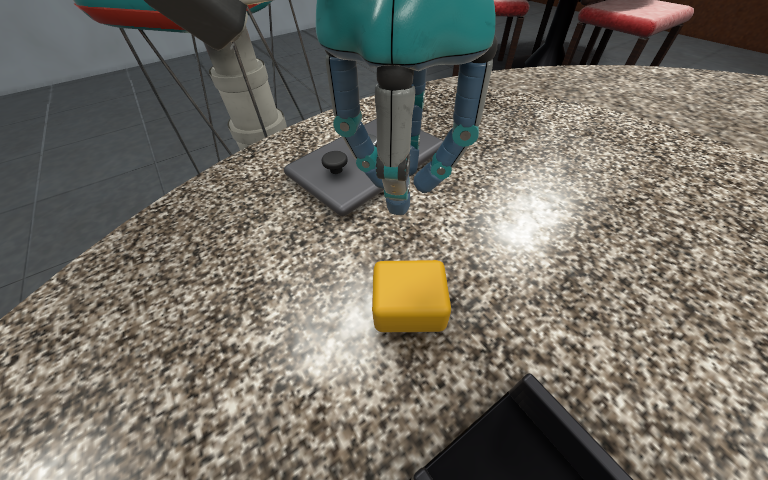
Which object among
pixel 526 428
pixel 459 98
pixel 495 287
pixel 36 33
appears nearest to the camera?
pixel 459 98

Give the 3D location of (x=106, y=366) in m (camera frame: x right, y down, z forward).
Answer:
(-0.256, 0.116, 0.280)

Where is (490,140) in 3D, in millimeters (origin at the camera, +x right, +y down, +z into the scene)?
(177, -165, 505)

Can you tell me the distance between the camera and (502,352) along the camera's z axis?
278 mm

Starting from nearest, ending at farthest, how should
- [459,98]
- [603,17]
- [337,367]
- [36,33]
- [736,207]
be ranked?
[459,98]
[337,367]
[736,207]
[603,17]
[36,33]

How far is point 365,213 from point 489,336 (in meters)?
0.21

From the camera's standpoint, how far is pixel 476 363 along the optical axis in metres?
0.27

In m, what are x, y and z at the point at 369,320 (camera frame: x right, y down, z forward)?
(-0.014, 0.080, 0.302)

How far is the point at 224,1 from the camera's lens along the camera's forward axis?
0.316 ft

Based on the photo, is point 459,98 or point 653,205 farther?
point 653,205

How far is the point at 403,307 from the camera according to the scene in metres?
0.26

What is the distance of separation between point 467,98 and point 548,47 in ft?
9.64

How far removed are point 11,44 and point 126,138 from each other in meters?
1.56

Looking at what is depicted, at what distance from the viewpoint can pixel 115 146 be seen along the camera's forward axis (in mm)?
1991

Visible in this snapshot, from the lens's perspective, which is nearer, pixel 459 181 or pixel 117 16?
pixel 459 181

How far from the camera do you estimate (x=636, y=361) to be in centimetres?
26.9

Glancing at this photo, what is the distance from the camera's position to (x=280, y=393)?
10.26 inches

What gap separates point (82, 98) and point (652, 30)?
406.8 cm

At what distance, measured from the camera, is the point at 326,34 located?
12.9cm

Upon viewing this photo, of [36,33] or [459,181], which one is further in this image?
[36,33]

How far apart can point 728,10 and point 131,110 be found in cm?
516.2

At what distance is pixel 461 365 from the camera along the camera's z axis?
0.27 meters

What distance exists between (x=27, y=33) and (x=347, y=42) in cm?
399.4
